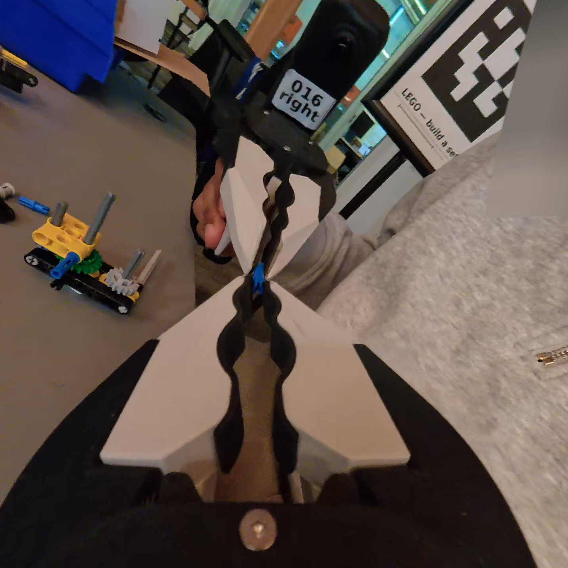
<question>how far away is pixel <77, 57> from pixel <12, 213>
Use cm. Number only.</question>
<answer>22.1</answer>
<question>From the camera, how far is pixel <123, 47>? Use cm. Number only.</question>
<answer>36.1</answer>
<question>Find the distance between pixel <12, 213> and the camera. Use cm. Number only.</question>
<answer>17.1</answer>
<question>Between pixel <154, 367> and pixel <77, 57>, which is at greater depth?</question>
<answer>pixel <77, 57></answer>
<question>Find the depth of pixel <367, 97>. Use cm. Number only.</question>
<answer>63.5</answer>
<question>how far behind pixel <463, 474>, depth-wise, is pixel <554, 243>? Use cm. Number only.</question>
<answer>15.4</answer>
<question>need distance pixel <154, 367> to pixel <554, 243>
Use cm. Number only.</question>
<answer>24.7</answer>
